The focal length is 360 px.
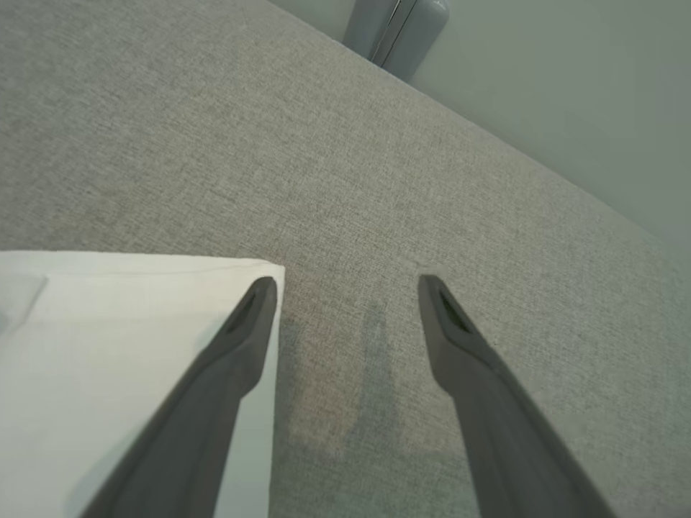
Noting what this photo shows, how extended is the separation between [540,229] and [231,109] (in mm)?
175

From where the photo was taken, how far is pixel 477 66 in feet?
1.455

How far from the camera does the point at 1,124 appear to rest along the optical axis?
123 millimetres

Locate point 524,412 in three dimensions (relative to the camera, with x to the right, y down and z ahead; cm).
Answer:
(3.3, 2.8, 6.6)

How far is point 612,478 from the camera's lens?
6.71 inches

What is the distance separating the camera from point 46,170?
123 millimetres

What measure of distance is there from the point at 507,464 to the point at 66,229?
148 millimetres

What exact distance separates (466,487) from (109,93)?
0.219m

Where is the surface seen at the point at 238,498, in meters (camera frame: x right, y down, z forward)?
(-0.036, 0.082, 0.118)

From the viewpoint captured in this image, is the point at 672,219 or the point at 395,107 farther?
the point at 672,219

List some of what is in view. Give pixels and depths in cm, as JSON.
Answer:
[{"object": "white sleeve", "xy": [52, 344], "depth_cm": 11.1}, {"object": "pale wall", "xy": [628, 108], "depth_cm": 41.6}]

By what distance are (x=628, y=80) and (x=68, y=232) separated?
1.724ft

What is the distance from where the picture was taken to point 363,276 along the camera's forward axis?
0.506ft

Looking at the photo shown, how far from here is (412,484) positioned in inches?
5.45

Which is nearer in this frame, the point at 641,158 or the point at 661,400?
the point at 661,400

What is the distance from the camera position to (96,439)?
0.356 ft

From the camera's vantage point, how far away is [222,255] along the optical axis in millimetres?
136

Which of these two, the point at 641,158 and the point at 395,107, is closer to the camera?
the point at 395,107
